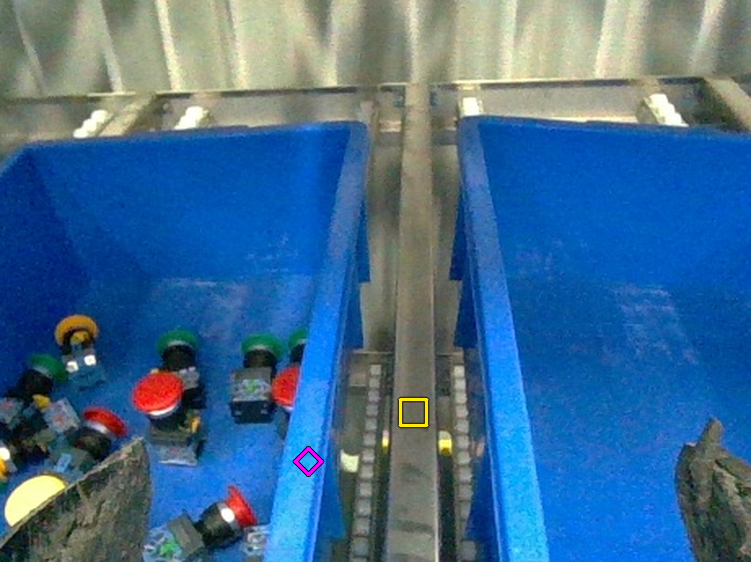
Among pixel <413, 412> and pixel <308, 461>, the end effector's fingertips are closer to pixel <308, 461>.
